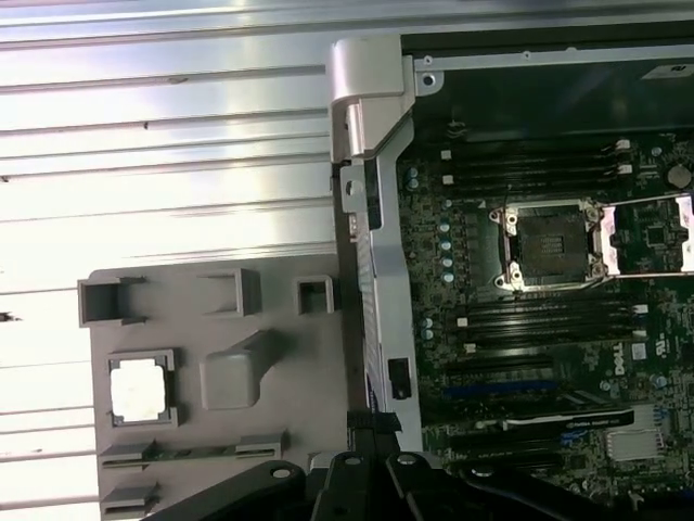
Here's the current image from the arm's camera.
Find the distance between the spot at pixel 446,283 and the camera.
0.358 metres
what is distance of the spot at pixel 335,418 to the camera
0.363 metres
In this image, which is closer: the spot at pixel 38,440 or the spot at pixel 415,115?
The spot at pixel 415,115
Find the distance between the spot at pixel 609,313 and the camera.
0.358 metres
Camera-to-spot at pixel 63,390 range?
0.366 metres
